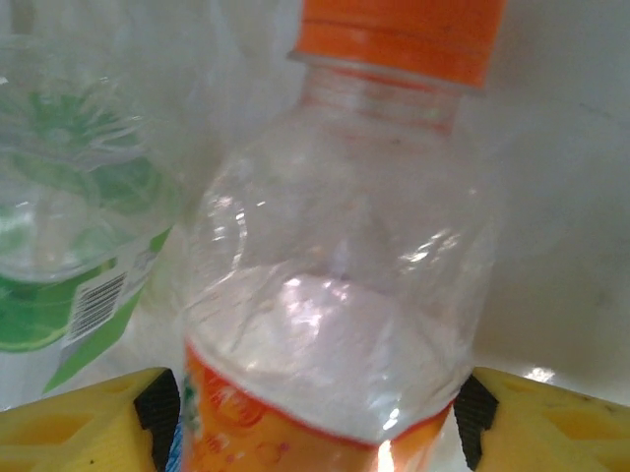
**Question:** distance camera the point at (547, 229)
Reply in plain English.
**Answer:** Roughly 0.078 meters from the viewpoint.

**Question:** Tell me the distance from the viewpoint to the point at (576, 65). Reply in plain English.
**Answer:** Somewhere near 0.066 meters.

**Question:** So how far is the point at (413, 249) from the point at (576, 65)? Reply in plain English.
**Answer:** Roughly 0.045 meters.

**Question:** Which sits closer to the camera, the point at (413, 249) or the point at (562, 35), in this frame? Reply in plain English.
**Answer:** The nearer one is the point at (562, 35).

